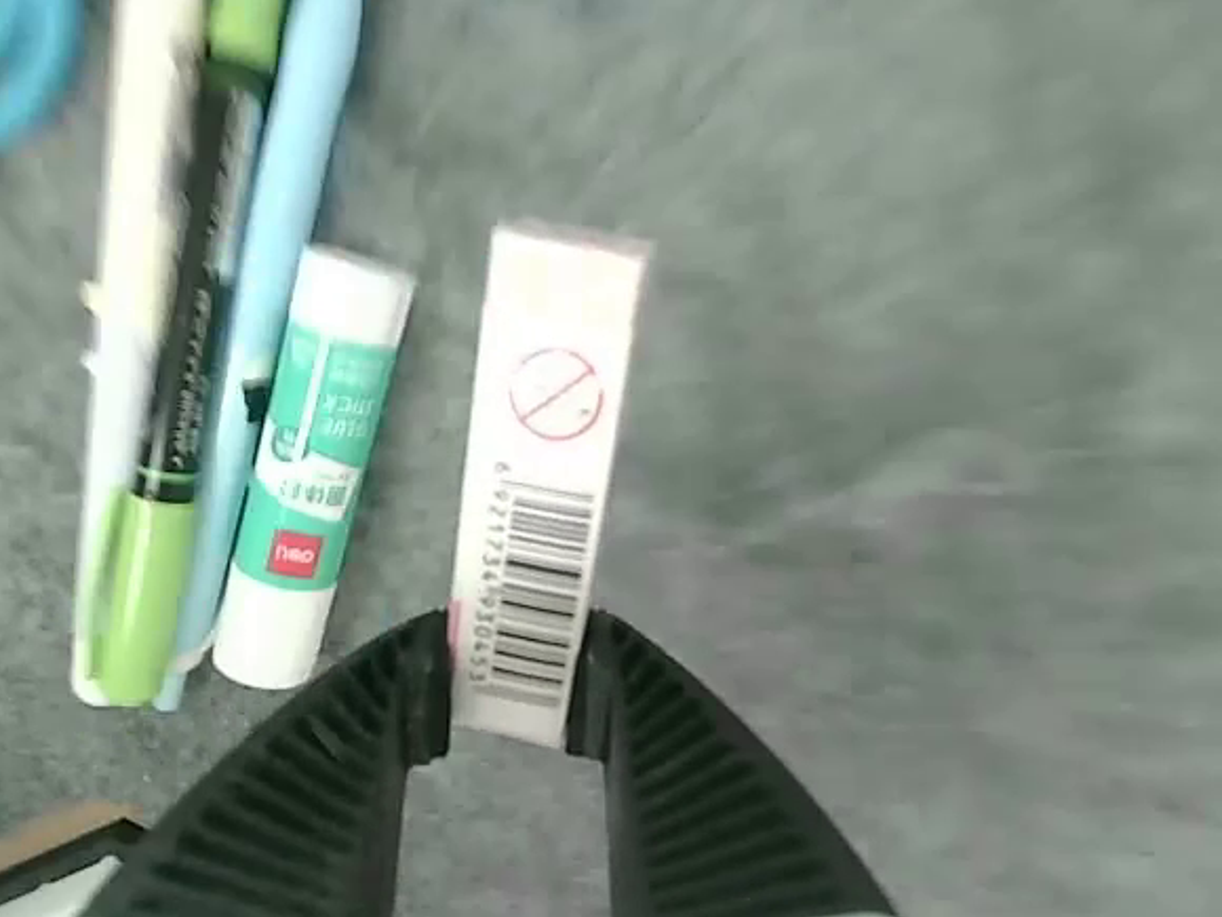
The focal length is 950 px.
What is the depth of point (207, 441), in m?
0.178
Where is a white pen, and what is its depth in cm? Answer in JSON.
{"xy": [129, 243], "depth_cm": 16.8}
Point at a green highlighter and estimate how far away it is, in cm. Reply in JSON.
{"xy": [171, 412], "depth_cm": 17.3}
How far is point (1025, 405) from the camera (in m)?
0.194
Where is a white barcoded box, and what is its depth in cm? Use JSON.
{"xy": [544, 498], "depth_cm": 11.8}
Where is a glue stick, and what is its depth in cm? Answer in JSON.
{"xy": [312, 464], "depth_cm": 17.5}
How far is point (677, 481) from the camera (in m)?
0.194
